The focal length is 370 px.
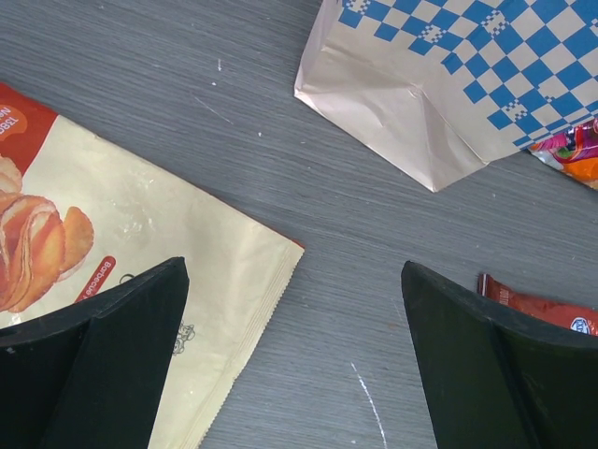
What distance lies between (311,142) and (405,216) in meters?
0.10

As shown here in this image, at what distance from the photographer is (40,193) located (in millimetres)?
235

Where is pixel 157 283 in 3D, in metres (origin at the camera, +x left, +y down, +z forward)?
(0.045, 0.018, 0.117)

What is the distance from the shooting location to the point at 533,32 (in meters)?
0.18

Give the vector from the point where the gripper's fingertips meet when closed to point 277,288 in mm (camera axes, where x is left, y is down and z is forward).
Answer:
(13, 30, 126)

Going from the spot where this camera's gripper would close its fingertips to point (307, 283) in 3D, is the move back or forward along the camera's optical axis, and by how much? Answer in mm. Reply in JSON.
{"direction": "forward", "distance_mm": 143}

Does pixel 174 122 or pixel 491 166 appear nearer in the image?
pixel 174 122

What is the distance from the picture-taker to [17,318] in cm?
23.3

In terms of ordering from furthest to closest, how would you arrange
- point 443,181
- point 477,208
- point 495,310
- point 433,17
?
point 477,208 → point 443,181 → point 433,17 → point 495,310

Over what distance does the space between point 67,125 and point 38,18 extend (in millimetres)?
98

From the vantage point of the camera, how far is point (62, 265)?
0.787ft

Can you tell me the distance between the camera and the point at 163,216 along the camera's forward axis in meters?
0.26

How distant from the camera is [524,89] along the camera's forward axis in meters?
0.20

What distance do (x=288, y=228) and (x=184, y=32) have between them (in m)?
0.18

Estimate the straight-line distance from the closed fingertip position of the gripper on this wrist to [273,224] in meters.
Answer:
0.14

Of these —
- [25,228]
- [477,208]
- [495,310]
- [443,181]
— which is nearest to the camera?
[495,310]

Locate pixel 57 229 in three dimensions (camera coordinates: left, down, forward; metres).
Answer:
(0.159, 0.002, 0.238)

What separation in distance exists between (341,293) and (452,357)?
0.20 metres

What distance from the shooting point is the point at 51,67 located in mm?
270

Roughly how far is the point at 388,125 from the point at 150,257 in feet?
0.66

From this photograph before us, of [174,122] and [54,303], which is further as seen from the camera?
[174,122]

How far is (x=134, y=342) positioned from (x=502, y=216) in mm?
337

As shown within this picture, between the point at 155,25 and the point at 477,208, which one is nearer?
the point at 155,25

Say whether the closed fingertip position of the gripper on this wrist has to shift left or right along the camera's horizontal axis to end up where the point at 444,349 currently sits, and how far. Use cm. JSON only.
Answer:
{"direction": "right", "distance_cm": 4.5}

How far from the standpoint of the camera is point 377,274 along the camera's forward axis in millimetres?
306

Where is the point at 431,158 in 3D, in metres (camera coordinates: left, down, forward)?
(-0.107, -0.054, 0.293)

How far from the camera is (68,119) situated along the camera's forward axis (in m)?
0.27
